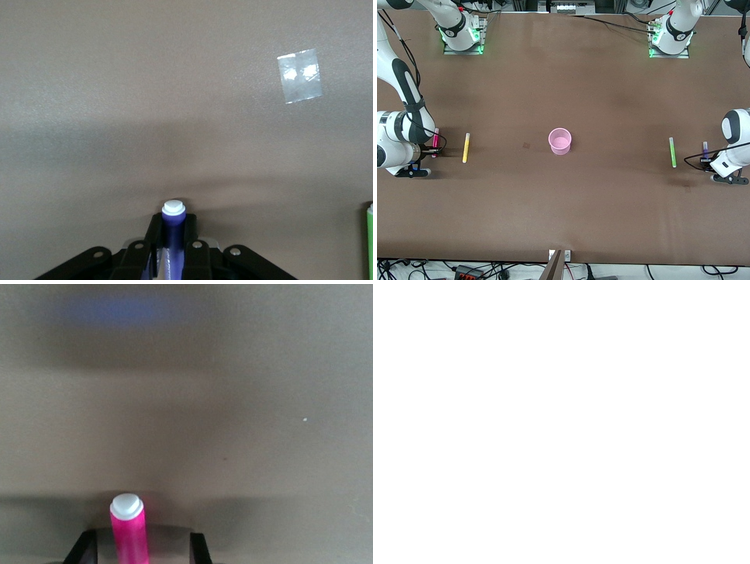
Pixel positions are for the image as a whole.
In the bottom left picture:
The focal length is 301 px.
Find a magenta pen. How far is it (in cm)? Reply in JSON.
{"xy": [129, 558], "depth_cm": 14.7}
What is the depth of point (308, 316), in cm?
11.2
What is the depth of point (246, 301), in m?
0.11
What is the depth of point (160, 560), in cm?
16.4
